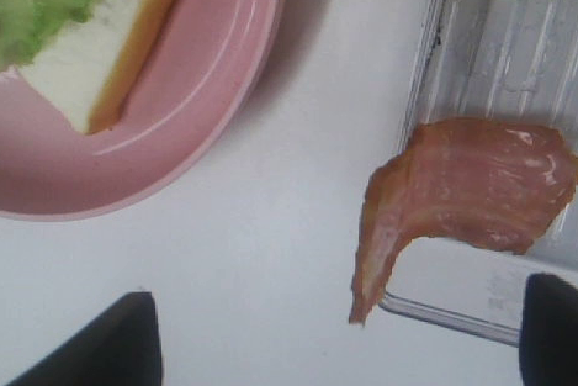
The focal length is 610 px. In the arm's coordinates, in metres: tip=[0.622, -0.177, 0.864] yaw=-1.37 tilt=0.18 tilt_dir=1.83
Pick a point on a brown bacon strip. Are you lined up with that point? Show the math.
Brown bacon strip: at (486, 184)
Where the gripper would land: (351, 241)
Offset right in the image ≈ 0.040 m
Offset up in the image ≈ -0.011 m, after correcting for the viewing angle (in raw pixels, the point is above the landing spot)
Image right, in the arm's axes = (cos(yaw), sin(yaw)) = (cos(-1.37), sin(-1.37)) = (0.199, -0.980)
Image up, in the arm's axes = (-sin(yaw), cos(yaw)) = (0.980, 0.199)
Move = offset right × image right + offset up × image up = 0.040 × (0.199, -0.980) + (-0.011) × (0.980, 0.199) = (-0.003, -0.041) m
Goal = tip + move = (0.622, -0.177) + (-0.003, -0.041) = (0.619, -0.218) m
Length of the move = √((-0.003)² + (-0.041)²) = 0.041 m
Lined up (within 0.02 m)? 0.041 ≥ 0.02, so no
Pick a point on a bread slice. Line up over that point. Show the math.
Bread slice: at (86, 72)
Where the gripper would land: (351, 241)
Offset right in the image ≈ -0.105 m
Offset up in the image ≈ 0.022 m
Image right, in the arm's axes = (cos(yaw), sin(yaw)) = (cos(-1.37), sin(-1.37)) = (0.199, -0.980)
Image up, in the arm's axes = (-sin(yaw), cos(yaw)) = (0.980, 0.199)
Move = offset right × image right + offset up × image up = -0.105 × (0.199, -0.980) + 0.022 × (0.980, 0.199) = (0.001, 0.107) m
Goal = tip + move = (0.622, -0.177) + (0.001, 0.107) = (0.623, -0.070) m
Length of the move = √(0.001² + 0.107²) = 0.107 m
Lined up already (within 0.02 m)? 0.107 ≥ 0.02, so no
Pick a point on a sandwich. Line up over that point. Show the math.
Sandwich: at (67, 8)
Where the gripper would land: (351, 241)
Offset right in the image ≈ -0.107 m
Offset up in the image ≈ 0.044 m
Image right, in the arm's axes = (cos(yaw), sin(yaw)) = (cos(-1.37), sin(-1.37)) = (0.199, -0.980)
Image up, in the arm's axes = (-sin(yaw), cos(yaw)) = (0.980, 0.199)
Move = offset right × image right + offset up × image up = -0.107 × (0.199, -0.980) + 0.044 × (0.980, 0.199) = (0.022, 0.114) m
Goal = tip + move = (0.622, -0.177) + (0.022, 0.114) = (0.644, -0.063) m
Length of the move = √(0.022² + 0.114²) = 0.116 m
Lined up already (within 0.02 m)? 0.116 ≥ 0.02, so no
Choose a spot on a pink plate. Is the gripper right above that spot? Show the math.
Pink plate: at (10, 158)
Where the gripper would land: (351, 241)
Offset right in the image ≈ -0.149 m
Offset up in the image ≈ -0.019 m, after correcting for the viewing angle (in raw pixels, the point is above the landing spot)
Image right, in the arm's axes = (cos(yaw), sin(yaw)) = (cos(-1.37), sin(-1.37)) = (0.199, -0.980)
Image up, in the arm's axes = (-sin(yaw), cos(yaw)) = (0.980, 0.199)
Move = offset right × image right + offset up × image up = -0.149 × (0.199, -0.980) + (-0.019) × (0.980, 0.199) = (-0.048, 0.142) m
Goal = tip + move = (0.622, -0.177) + (-0.048, 0.142) = (0.574, -0.035) m
Length of the move = √((-0.048)² + 0.142²) = 0.150 m
Lined up (within 0.02 m)? 0.150 ≥ 0.02, so no
